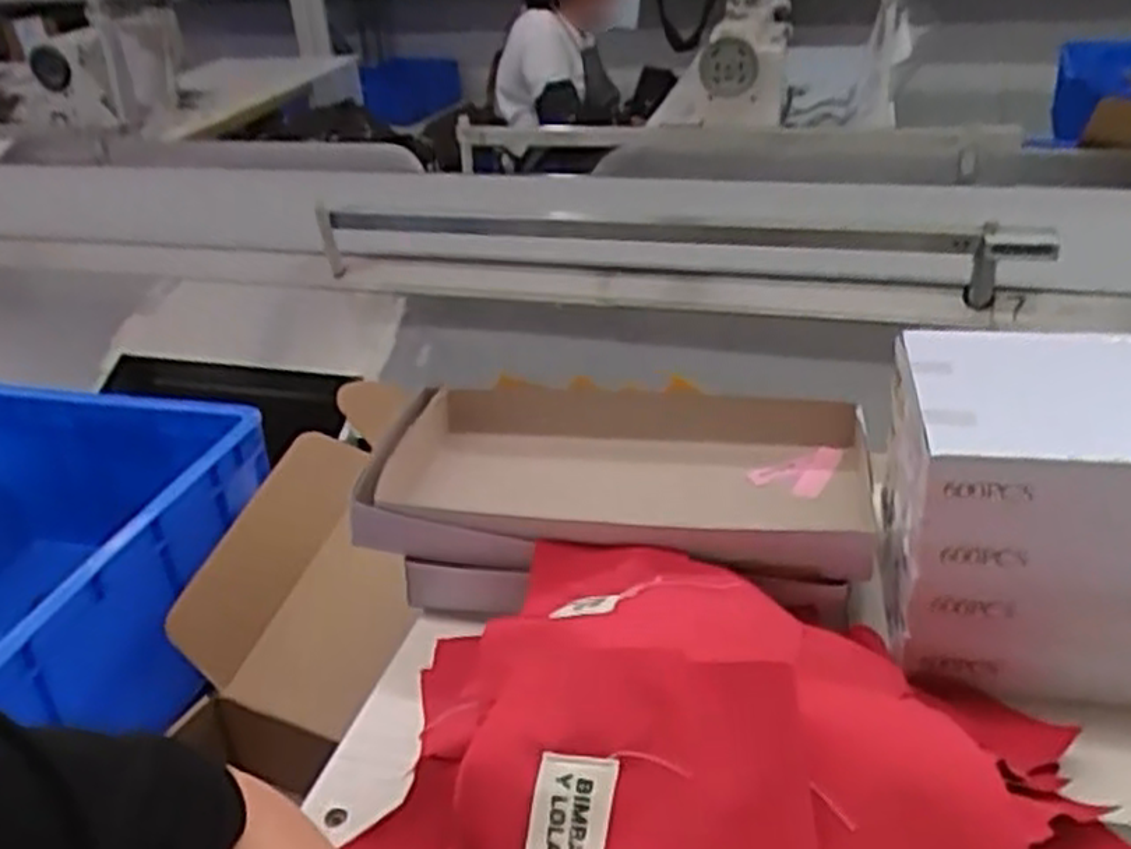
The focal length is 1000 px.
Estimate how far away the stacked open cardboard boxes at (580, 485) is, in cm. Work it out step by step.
Edges: (353, 492), (873, 508)
Physical size ≈ 36.3 cm
Apparent size = √((873 - 353)² + (508 - 492)²) = 520 px
Depth = focal length × physical size / apparent size = 1000 × 36.3 / 520 = 69.8 cm
